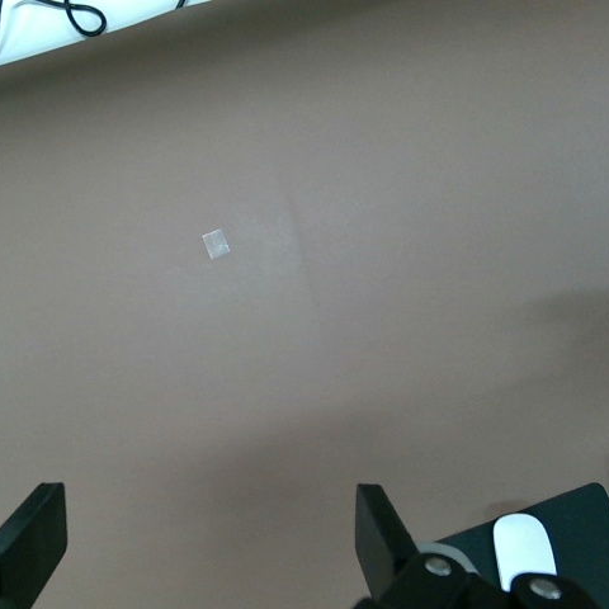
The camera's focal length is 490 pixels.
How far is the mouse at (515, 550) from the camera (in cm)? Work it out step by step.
Real span ≈ 5.8 cm
Edges: (496, 555), (549, 544)
Span in the image = √((549 - 496)² + (555 - 544)²) = 54 px
Distance = focal length · real span / span in the image = 490 · 5.8 / 54 = 52.6 cm
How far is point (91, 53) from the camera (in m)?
0.587
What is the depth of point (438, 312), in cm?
55.6
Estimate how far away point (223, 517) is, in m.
0.568
